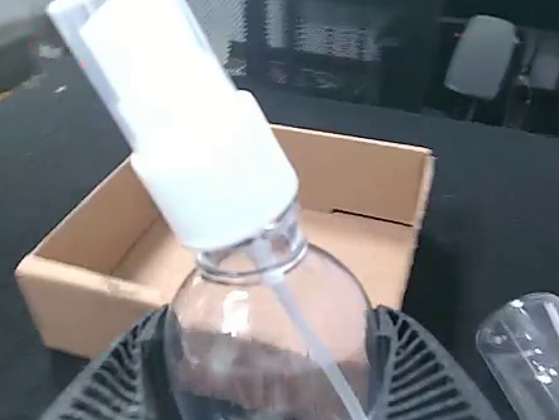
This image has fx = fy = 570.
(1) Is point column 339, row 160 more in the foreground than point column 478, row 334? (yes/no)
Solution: No.
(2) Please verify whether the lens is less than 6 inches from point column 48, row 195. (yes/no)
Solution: No.
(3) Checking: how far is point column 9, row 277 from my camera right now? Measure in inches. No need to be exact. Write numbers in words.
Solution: Twelve inches.
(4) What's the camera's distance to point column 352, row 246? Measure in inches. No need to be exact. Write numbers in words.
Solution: Twelve inches.
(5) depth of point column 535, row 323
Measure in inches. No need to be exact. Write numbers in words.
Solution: Nine inches.
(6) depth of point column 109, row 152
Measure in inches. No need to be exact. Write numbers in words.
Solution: Sixteen inches.
